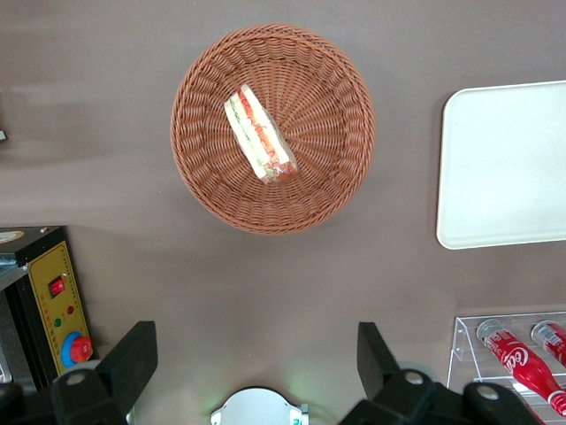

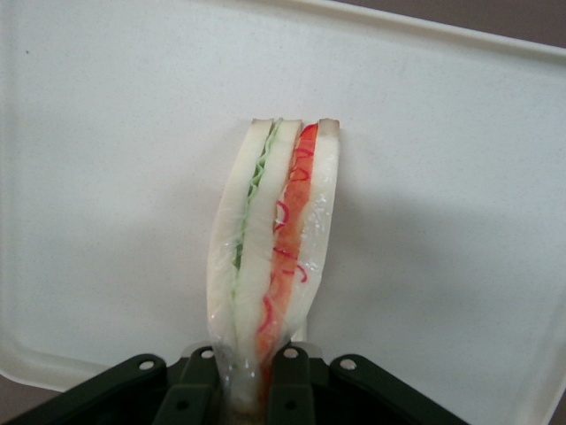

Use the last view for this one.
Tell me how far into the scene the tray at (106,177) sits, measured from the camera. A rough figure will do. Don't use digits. Two hundred seven millimetres.
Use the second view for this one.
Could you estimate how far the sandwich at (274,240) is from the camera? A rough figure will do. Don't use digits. One hundred thirty-four millimetres.
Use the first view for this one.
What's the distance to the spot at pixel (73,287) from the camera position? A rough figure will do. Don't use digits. Five hundred ninety-six millimetres.
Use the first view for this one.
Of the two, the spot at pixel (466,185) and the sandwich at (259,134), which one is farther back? The spot at pixel (466,185).
